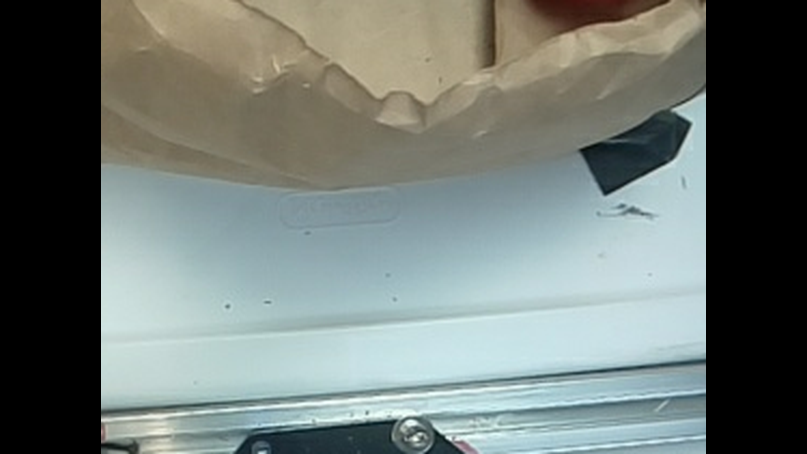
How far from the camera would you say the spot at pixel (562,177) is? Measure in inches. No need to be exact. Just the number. 12
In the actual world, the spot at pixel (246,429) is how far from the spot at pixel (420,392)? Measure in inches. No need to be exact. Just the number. 3
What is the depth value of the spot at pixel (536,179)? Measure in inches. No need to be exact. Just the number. 12
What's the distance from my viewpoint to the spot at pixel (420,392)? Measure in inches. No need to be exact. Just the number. 11
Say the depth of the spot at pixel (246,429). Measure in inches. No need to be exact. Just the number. 11
